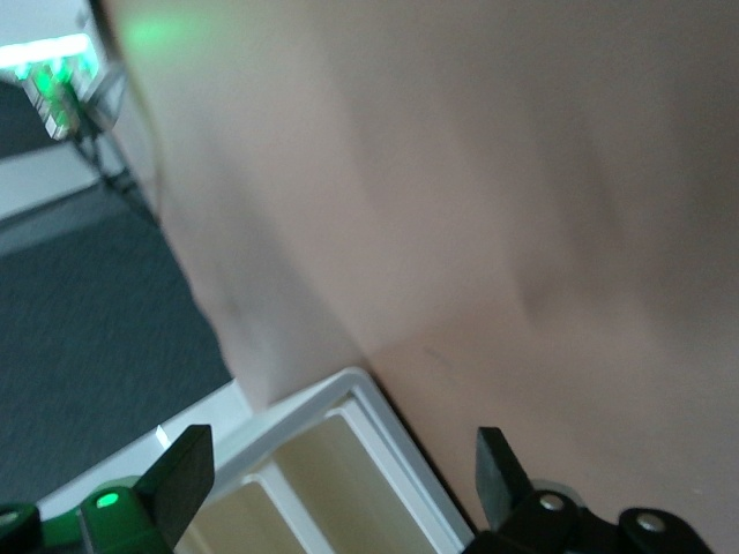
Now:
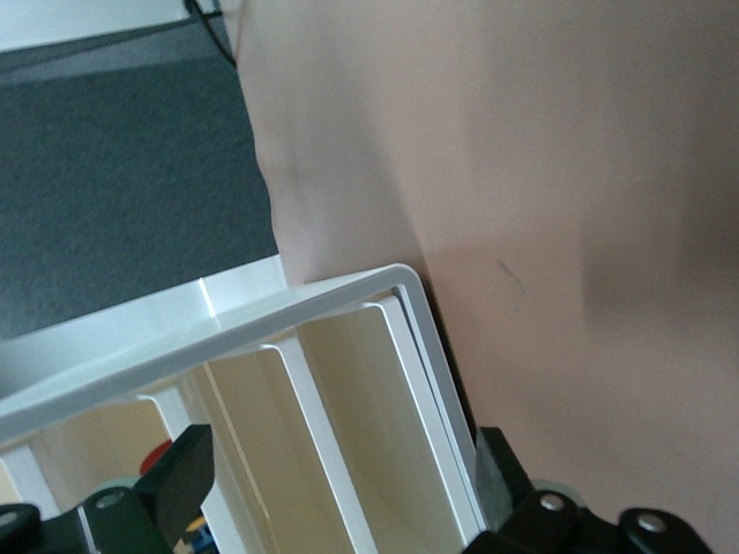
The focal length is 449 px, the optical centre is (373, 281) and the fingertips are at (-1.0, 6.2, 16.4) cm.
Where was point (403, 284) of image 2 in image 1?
[357, 384]
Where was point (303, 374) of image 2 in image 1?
[290, 502]
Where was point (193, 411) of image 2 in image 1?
out of view
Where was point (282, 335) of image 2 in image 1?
[260, 464]
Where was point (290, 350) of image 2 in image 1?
[271, 479]
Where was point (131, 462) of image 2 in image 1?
out of view
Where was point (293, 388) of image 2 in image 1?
[285, 520]
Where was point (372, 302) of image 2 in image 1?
[335, 409]
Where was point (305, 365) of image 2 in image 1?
[290, 491]
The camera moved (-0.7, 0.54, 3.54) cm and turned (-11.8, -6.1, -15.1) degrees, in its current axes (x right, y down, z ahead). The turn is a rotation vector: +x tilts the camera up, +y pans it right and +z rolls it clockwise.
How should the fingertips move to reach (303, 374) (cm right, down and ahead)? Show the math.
Same point in image 1: (290, 502)
Lens distortion: small
With the camera's turn undone = (290, 502) rotated by (11.8, 6.1, 15.1) degrees = (304, 374)
Parallax in x = 304 - 303 = 1 px, too small to triangulate
Depth by eye: about 25.1 cm
Right of the camera = (x - centre x) * depth / focal length = (303 - 373) * 25.1 / 449 = -3.9 cm
Down from the camera = (y - centre y) * depth / focal length = (374 - 281) * 25.1 / 449 = 5.2 cm
Offset = (right, down, depth) - fingertips = (-3.9, 5.2, 25.1) - (-1.0, 6.2, 16.4) = (-2.9, -1.0, 8.7) cm
Between the fingers? no
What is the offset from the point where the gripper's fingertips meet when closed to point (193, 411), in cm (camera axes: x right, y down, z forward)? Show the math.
Same point in image 1: out of view, so can't triangulate
Depth by eye: about 23.6 cm
Right of the camera = (x - centre x) * depth / focal length = (193 - 373) * 23.6 / 449 = -9.5 cm
Down from the camera = (y - centre y) * depth / focal length = (411 - 281) * 23.6 / 449 = 6.8 cm
Offset = (right, down, depth) - fingertips = (-9.5, 6.8, 23.6) - (-1.0, 6.2, 16.4) = (-8.5, 0.6, 7.2) cm
Between the fingers? no
